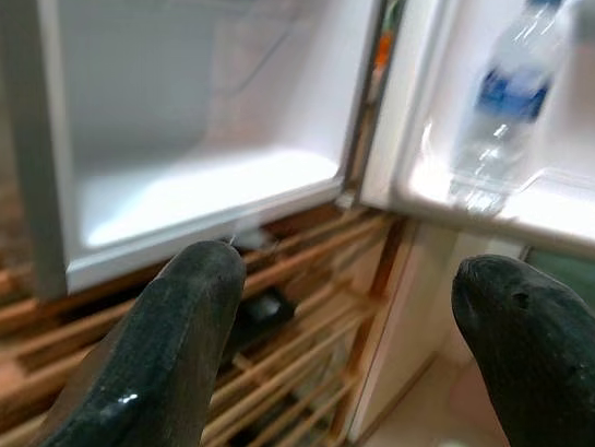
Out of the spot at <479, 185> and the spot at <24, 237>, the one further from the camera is the spot at <479, 185>.
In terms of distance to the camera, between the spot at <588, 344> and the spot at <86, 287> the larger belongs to the spot at <86, 287>.
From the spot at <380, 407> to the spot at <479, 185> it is 66.0 cm.
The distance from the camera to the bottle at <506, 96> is 41.4 cm.
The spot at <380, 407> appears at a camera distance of 95.6 cm.
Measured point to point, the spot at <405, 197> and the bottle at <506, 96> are 15.4 cm apart.
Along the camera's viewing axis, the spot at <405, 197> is 51.3 cm out.
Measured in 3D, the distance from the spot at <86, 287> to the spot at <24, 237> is 5.9 cm.
